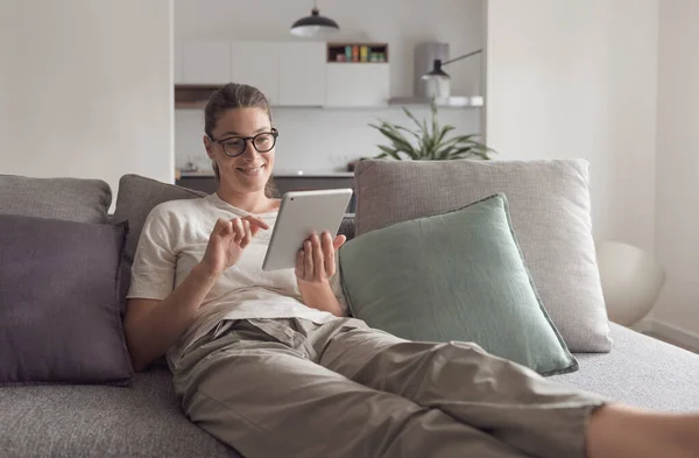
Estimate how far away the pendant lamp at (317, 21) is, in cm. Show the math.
Opposite edges: (290, 33), (318, 8)
True size ≈ 29.7 cm
Apparent size = √((318 - 290)² + (33 - 8)²) = 38 px
Focal length ≈ 840 px
Distance from the camera = focal length · true size / apparent size = 840 · 29.7 / 38 = 656.5 cm
